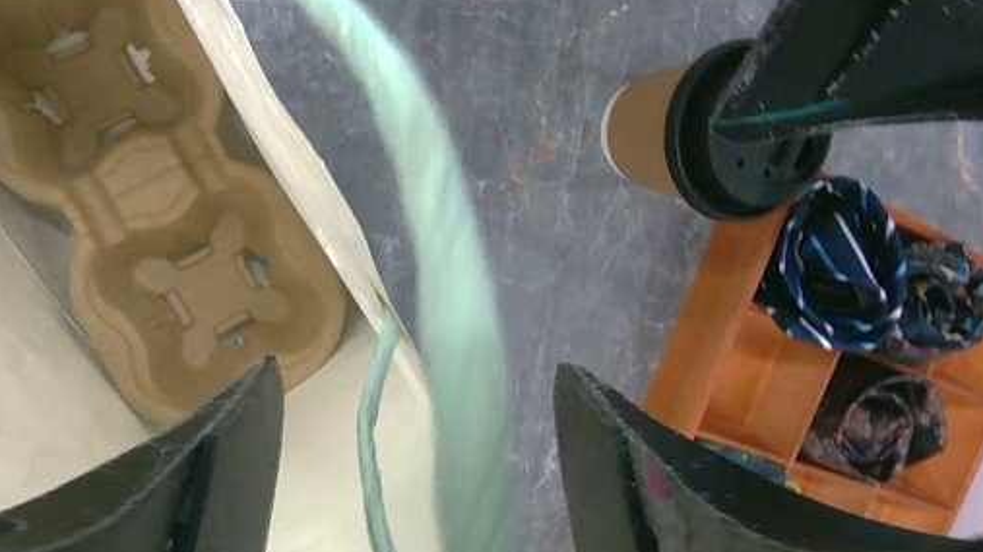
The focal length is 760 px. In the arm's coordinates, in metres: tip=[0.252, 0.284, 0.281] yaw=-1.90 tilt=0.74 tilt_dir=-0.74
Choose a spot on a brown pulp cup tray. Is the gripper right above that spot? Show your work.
Brown pulp cup tray: at (66, 64)
Where the gripper would land: (256, 245)
Gap right in the image ≈ -0.077 m
Gap up in the image ≈ 0.084 m
Image right, in the arm's axes = (cos(yaw), sin(yaw)) = (cos(-1.90), sin(-1.90)) = (-0.323, -0.946)
Image up, in the arm's axes = (-sin(yaw), cos(yaw)) = (0.946, -0.323)
Move = gap right × image right + gap up × image up = -0.077 × (-0.323, -0.946) + 0.084 × (0.946, -0.323) = (0.104, 0.046) m
New position = tip + move = (0.252, 0.284) + (0.104, 0.046) = (0.356, 0.330) m
Distance to move = √(0.104² + 0.046²) = 0.114 m
Lined up (within 0.02 m)? 0.114 ≥ 0.02, so no
